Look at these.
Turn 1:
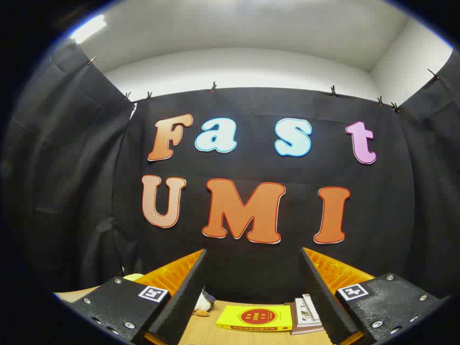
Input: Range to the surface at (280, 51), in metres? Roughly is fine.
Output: 1.69
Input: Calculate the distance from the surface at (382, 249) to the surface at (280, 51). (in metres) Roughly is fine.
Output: 2.54
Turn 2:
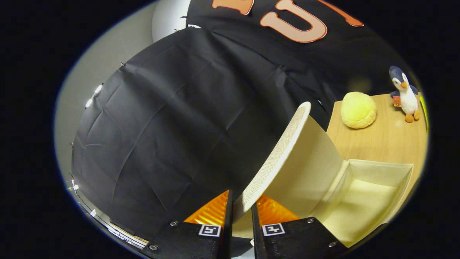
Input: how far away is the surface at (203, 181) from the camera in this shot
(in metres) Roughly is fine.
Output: 0.69
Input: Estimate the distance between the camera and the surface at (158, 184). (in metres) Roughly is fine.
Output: 0.62
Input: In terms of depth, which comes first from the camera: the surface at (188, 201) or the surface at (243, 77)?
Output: surface at (188, 201)
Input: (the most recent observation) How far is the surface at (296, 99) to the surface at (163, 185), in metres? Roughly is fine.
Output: 1.10
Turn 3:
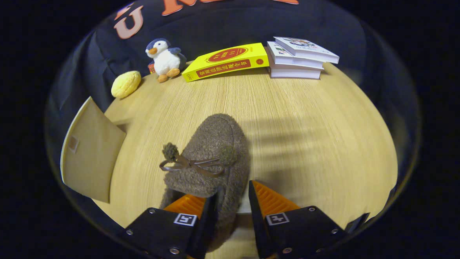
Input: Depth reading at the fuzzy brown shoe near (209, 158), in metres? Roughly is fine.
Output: 0.14
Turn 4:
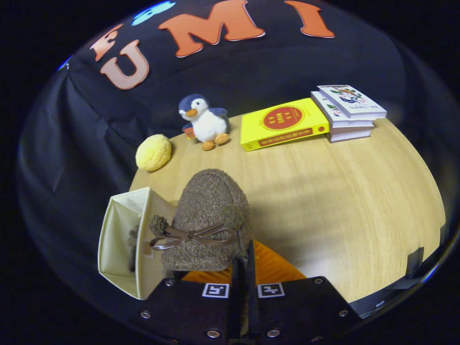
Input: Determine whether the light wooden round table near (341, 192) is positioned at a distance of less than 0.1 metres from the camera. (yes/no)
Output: No
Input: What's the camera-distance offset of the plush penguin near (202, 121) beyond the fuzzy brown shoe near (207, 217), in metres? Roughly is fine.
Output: 0.37
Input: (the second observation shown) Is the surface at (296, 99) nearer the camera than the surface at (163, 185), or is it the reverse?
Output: surface at (163, 185)
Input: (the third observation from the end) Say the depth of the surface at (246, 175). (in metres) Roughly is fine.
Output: 0.75
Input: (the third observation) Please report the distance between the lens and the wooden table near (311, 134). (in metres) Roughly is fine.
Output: 0.19
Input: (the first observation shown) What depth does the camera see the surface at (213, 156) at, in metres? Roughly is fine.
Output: 0.90
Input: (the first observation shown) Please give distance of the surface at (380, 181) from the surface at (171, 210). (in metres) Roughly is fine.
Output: 1.10
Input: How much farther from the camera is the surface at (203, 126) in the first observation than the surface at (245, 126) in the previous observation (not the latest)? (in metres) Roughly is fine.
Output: 0.75
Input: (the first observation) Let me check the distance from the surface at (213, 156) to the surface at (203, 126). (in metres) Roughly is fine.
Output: 0.24
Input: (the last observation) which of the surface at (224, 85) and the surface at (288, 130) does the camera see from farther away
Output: surface at (224, 85)
